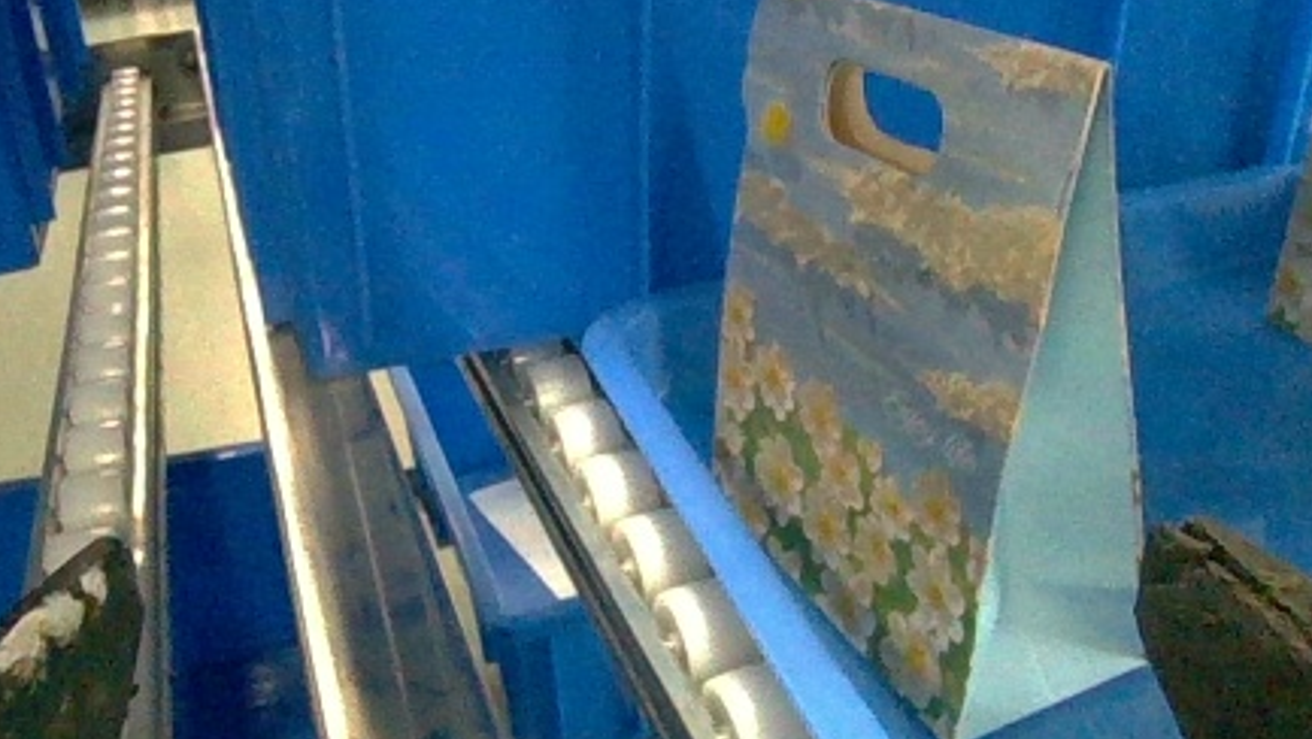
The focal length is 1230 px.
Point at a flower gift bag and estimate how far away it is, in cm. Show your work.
Pixel: (922, 361)
Opposite edges: (918, 13), (932, 728)
Size in pixels = √((932 − 918)² + (728 − 13)²) = 715 px
Actual size ≈ 15.8 cm
Distance from the camera = focal length × actual size ÷ size in pixels = 1230 × 15.8 ÷ 715 = 27.2 cm
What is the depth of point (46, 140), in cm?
69.3
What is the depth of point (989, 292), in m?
0.24
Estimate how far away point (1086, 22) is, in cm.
45.3
